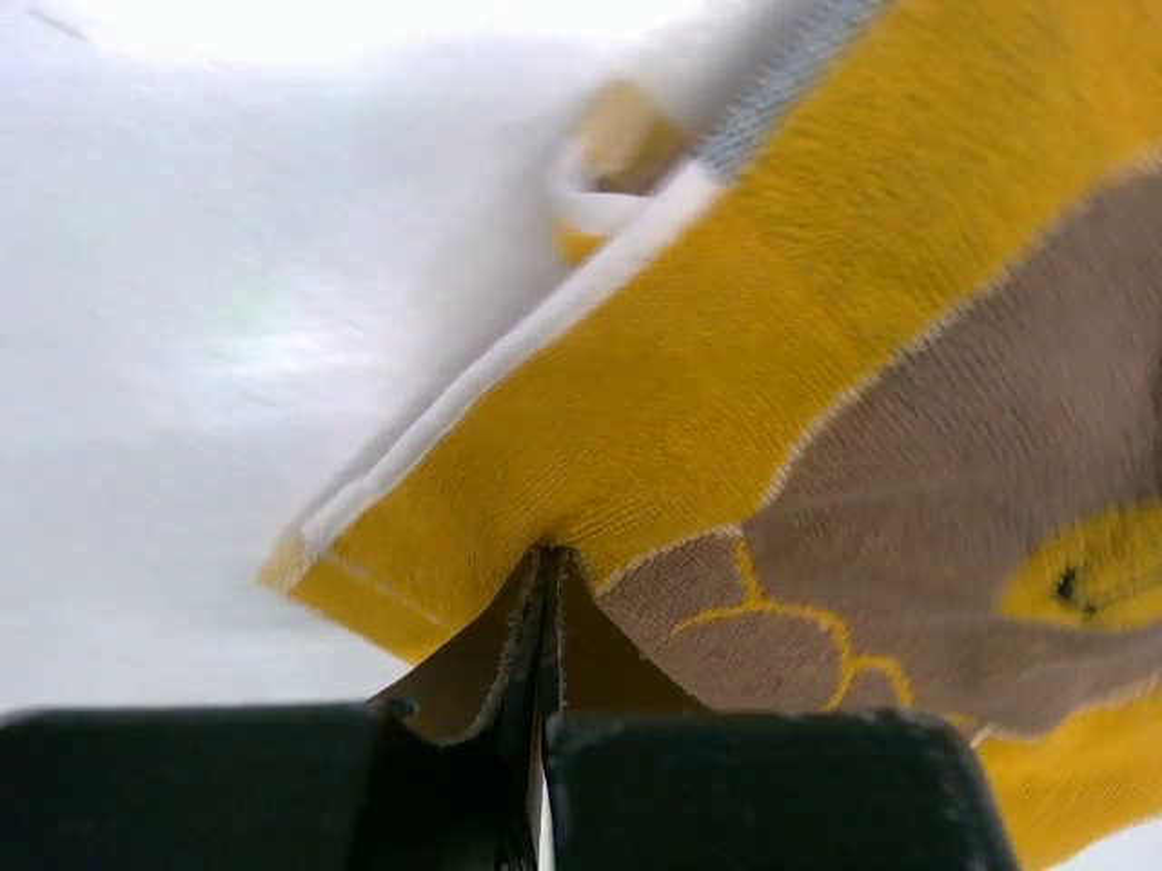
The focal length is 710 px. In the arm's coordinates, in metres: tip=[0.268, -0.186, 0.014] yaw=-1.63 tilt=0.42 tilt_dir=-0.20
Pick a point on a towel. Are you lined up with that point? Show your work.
Towel: pixel (828, 403)
Where the gripper would land: (553, 557)
Error right in the image ≈ 0.053 m
Error up in the image ≈ 0.035 m
Image right, in the arm's axes = (cos(yaw), sin(yaw)) = (cos(-1.63), sin(-1.63)) = (-0.059, -0.998)
Image up, in the arm's axes = (-sin(yaw), cos(yaw)) = (0.998, -0.059)
Move = error right × image right + error up × image up = 0.053 × (-0.059, -0.998) + 0.035 × (0.998, -0.059) = (0.032, -0.055) m
Target = tip + move = (0.268, -0.186) + (0.032, -0.055) = (0.300, -0.241) m
Distance to move = √(0.032² + (-0.055)²) = 0.064 m
Lined up (within 0.02 m)? 0.064 ≥ 0.02, so no
